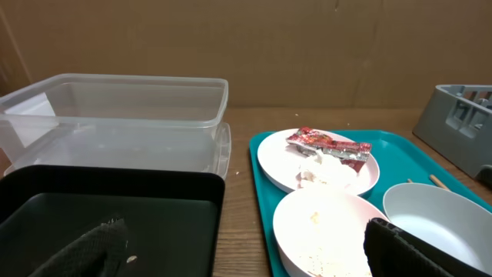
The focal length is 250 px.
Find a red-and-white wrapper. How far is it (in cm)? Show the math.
Pixel: (352, 152)
Opposite edges: (294, 134), (367, 159)
Span in the image = √((367 − 294)² + (159 − 134)²) = 77 px
Physical span ≈ 12.7 cm
Distance = focal length × physical span / span in the image = 250 × 12.7 / 77 = 41.2 cm
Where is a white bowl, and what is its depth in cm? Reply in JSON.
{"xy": [431, 211], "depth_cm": 30.4}
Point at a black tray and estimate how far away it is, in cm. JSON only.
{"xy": [57, 198], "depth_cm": 32.3}
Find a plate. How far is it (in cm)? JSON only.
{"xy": [280, 158], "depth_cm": 42.3}
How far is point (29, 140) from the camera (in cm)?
32.6
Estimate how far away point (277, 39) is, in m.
0.544
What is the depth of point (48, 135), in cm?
31.7
